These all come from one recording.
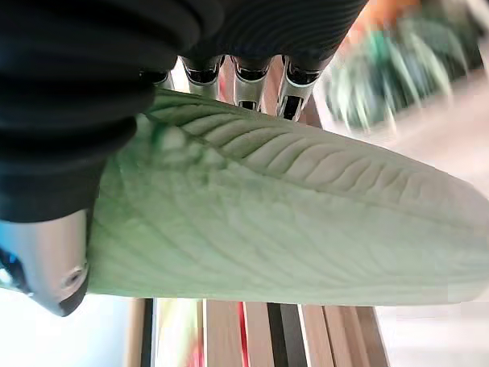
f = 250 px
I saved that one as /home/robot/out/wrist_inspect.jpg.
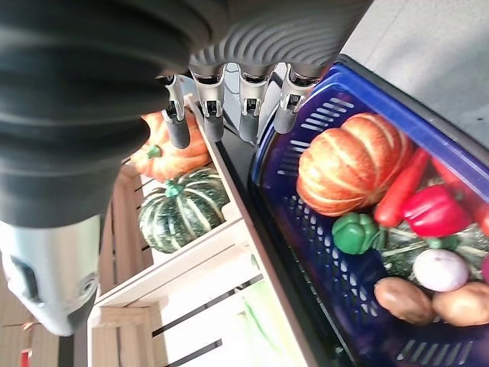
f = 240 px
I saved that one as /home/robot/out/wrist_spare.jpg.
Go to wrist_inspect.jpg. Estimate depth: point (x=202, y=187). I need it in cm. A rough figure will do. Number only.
8

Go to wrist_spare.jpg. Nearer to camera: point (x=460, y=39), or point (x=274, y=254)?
point (x=274, y=254)

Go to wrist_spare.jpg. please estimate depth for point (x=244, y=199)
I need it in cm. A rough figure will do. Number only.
54

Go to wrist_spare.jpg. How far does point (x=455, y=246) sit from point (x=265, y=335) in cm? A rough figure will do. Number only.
35

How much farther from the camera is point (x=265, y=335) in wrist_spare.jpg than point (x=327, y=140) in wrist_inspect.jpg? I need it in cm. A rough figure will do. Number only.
29

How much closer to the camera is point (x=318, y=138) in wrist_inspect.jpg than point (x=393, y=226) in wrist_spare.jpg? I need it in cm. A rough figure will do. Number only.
34

